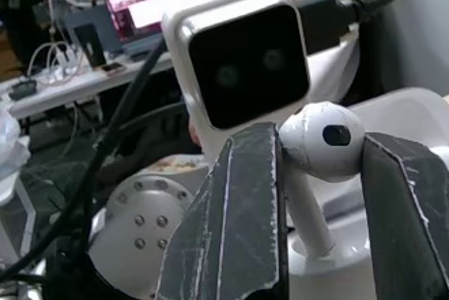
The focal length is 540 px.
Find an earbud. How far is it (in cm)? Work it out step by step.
Pixel: (323, 138)
Opposite edges: (316, 176), (325, 103)
Size in the image = √((325 - 316)² + (176 - 103)²) = 74 px
True size ≈ 1.4 cm
Depth = focal length · true size / size in the image = 540 · 1.4 / 74 = 10.2 cm
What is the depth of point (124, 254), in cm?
26.0
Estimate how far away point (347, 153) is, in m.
0.098
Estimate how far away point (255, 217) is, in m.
0.066
